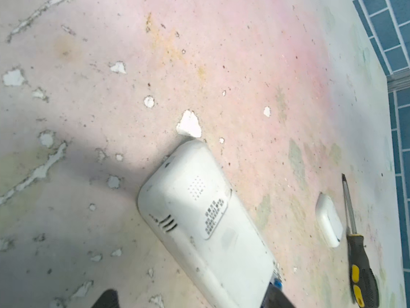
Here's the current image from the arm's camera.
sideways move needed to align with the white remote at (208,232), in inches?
For the white remote at (208,232): 0.5 inches right.
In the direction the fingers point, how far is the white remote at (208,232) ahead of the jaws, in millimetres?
46 millimetres.
